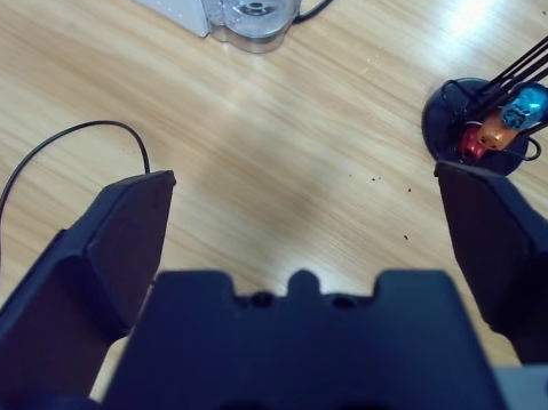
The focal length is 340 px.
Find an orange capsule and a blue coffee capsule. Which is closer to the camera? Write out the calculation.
Orange capsule: pixel (494, 135), depth ~ 27.7 cm
Blue coffee capsule: pixel (533, 106), depth ~ 24.3 cm
Comparison: 24.3 < 27.7
Closer: blue coffee capsule
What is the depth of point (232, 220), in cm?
30.7
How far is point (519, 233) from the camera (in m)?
0.076
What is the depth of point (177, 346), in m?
0.046
